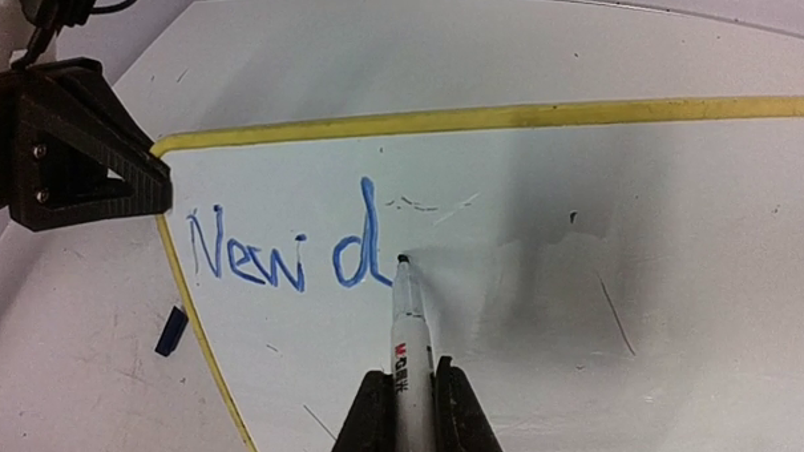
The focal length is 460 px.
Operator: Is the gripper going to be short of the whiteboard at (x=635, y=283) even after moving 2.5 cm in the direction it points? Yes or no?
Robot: Yes
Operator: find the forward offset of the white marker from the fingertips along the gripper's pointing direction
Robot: ~1.6 cm
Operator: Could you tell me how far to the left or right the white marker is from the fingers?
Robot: Left 0.2 cm
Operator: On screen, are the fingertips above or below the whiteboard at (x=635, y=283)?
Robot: Below
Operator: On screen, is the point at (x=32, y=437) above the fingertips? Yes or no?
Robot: No
